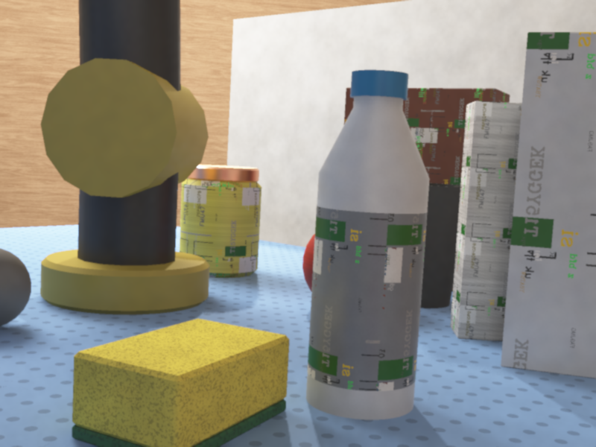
Q1. Guess how far the jar at x=222, y=218 is from the lens. Tell me briefly.
A1. Its depth is about 0.764 m.

Q2. What depth does the camera see the bottle at x=369, y=258 at? Tell me briefly.
A2. 0.372 m or so.

Q3. I'd like the distance from the camera to the sponge at x=179, y=386. Tell me briefly.
A3. It's roughly 0.304 m from the lens.

Q4. What's the range from the camera to point x=348, y=176? Tell me briefly.
A4. Estimated at 0.372 m.

